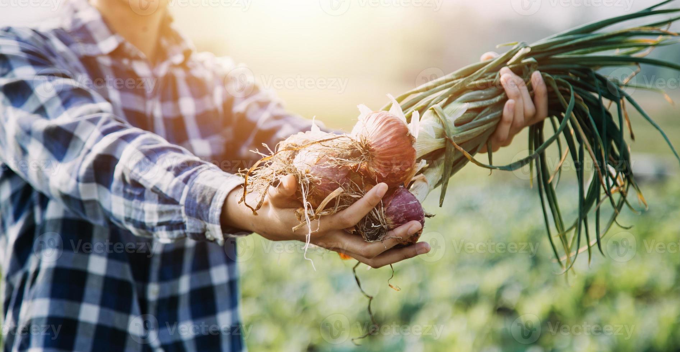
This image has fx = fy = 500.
Q1. Can you estimate how wide the shirt sleeve cuff seen at (208,204) actually is? I need it in millimeters.
A1. Approx. 74 millimeters.

